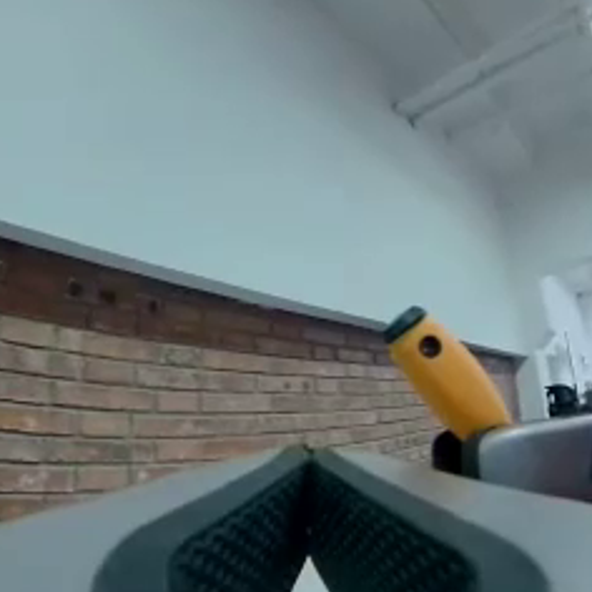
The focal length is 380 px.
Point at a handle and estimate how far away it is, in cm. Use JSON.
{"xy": [435, 372], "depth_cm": 14.0}
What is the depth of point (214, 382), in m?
0.987
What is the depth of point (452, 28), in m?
2.026
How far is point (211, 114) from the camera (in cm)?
108.3
